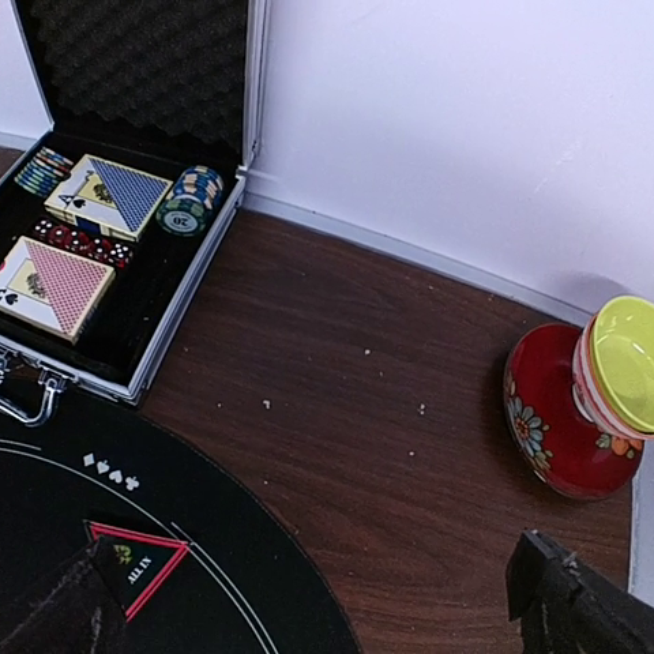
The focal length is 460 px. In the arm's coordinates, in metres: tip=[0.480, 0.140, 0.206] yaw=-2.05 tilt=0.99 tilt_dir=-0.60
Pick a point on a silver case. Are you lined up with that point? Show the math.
Silver case: pixel (8, 353)
Where the gripper would land, going straight down: (263, 580)
Gap right in the image ~ -0.178 m
Gap up in the image ~ 0.122 m
Image right, in the arm's axes = (cos(yaw), sin(yaw)) = (cos(-2.05), sin(-2.05)) = (-0.461, -0.887)
Image up, in the arm's axes = (-sin(yaw), cos(yaw)) = (0.887, -0.461)
Move = gap right * image right + gap up * image up = -0.178 * (-0.461, -0.887) + 0.122 * (0.887, -0.461) = (0.190, 0.102) m
Goal = tip + move = (0.480, 0.140) + (0.190, 0.102) = (0.670, 0.242) m
Length of the move = sqrt(0.190**2 + 0.102**2) = 0.216 m
Lined up (within 0.02 m)? 0.216 >= 0.02, so no
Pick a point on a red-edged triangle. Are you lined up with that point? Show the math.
Red-edged triangle: pixel (147, 557)
Where the gripper would land, going straight down: (263, 580)
Gap right in the image ~ -0.070 m
Gap up in the image ~ 0.009 m
Image right, in the arm's axes = (cos(yaw), sin(yaw)) = (cos(-2.05), sin(-2.05)) = (-0.461, -0.887)
Image up, in the arm's axes = (-sin(yaw), cos(yaw)) = (0.887, -0.461)
Move = gap right * image right + gap up * image up = -0.070 * (-0.461, -0.887) + 0.009 * (0.887, -0.461) = (0.040, 0.058) m
Goal = tip + move = (0.480, 0.140) + (0.040, 0.058) = (0.520, 0.198) m
Length of the move = sqrt(0.040**2 + 0.058**2) = 0.070 m
Lined up (within 0.02 m)? 0.070 >= 0.02, so no
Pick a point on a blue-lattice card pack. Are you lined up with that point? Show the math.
Blue-lattice card pack: pixel (108, 198)
Where the gripper would land, going straight down: (263, 580)
Gap right in the image ~ -0.141 m
Gap up in the image ~ 0.264 m
Image right, in the arm's axes = (cos(yaw), sin(yaw)) = (cos(-2.05), sin(-2.05)) = (-0.461, -0.887)
Image up, in the arm's axes = (-sin(yaw), cos(yaw)) = (0.887, -0.461)
Move = gap right * image right + gap up * image up = -0.141 * (-0.461, -0.887) + 0.264 * (0.887, -0.461) = (0.299, 0.003) m
Goal = tip + move = (0.480, 0.140) + (0.299, 0.003) = (0.779, 0.143) m
Length of the move = sqrt(0.299**2 + 0.003**2) = 0.299 m
Lined up (within 0.02 m)? 0.299 >= 0.02, so no
